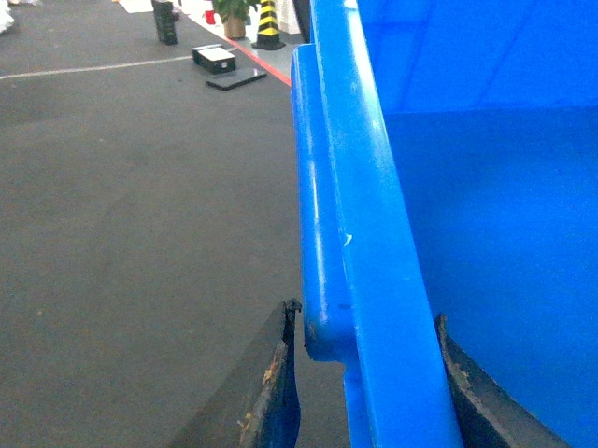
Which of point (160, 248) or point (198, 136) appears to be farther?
point (198, 136)

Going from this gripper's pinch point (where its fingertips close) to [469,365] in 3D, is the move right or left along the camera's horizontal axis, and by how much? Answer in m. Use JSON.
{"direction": "right", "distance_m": 0.021}

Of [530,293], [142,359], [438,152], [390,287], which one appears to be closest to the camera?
[390,287]

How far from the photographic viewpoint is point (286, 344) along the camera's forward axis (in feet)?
0.288

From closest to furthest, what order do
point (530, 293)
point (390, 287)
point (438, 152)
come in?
point (390, 287) → point (530, 293) → point (438, 152)

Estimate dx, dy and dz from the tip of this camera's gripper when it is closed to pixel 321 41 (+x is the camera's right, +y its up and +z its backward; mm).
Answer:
(-4, 83, -19)

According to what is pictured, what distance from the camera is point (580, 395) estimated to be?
0.208 m

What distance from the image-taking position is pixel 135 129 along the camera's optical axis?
810 mm

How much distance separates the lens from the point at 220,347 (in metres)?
0.386

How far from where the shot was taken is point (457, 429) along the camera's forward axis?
6.6 cm

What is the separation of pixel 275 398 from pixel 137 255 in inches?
18.61

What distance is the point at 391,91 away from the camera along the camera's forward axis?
285mm

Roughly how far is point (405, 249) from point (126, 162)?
729 millimetres

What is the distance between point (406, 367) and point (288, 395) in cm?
3.7

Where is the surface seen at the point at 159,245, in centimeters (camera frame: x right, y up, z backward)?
(-20.2, -1.8, -51.4)

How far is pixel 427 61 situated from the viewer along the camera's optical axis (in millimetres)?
263

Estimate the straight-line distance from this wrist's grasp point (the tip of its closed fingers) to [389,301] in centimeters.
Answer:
3.0

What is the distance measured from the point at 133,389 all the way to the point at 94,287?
0.522 ft

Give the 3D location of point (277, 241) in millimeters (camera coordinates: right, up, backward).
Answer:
(-42, -14, -533)

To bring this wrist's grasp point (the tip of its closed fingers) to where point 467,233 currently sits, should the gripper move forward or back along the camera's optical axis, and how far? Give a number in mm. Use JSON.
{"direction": "forward", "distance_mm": 162}

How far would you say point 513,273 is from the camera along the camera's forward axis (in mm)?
248

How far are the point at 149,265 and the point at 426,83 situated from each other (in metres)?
0.384

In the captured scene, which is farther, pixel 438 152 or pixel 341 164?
pixel 438 152

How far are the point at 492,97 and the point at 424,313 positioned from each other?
287mm

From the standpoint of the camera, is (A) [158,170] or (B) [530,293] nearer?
(B) [530,293]

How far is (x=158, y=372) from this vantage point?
36.0cm

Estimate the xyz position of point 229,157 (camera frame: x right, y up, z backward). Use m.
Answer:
(-0.151, 0.144, -0.730)
